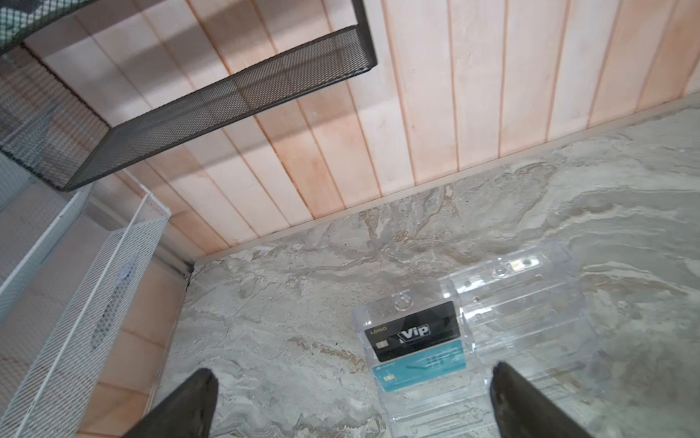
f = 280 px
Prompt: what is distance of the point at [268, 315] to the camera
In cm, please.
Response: Maybe 42.5 cm.

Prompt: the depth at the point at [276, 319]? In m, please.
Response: Around 0.416 m.

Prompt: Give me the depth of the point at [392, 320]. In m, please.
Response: 0.256 m or so.

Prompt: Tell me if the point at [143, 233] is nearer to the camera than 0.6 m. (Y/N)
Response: Y

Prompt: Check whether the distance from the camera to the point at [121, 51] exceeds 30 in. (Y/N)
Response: N

